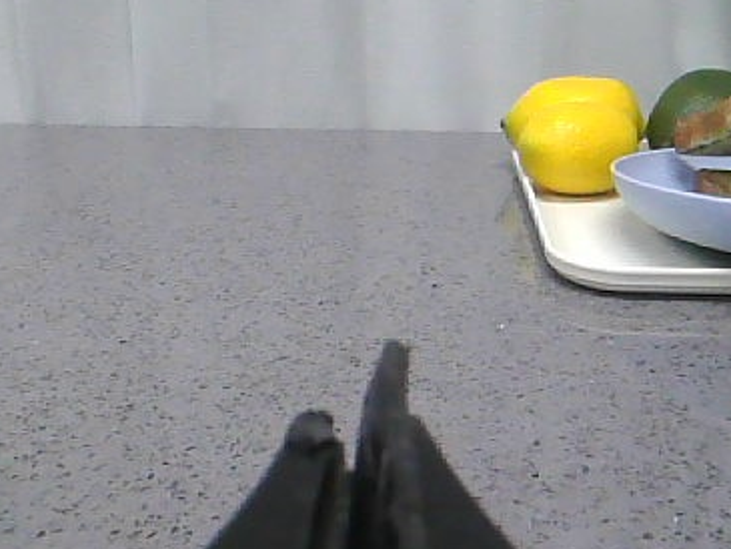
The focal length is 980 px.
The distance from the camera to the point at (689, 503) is 291 millimeters.
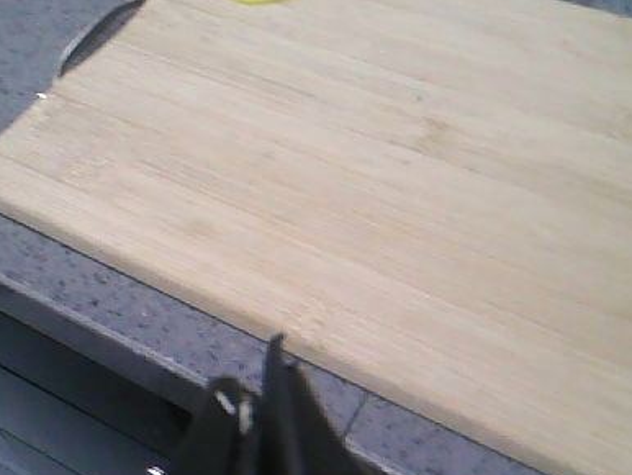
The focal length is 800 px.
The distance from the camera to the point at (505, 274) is 329 millimeters.
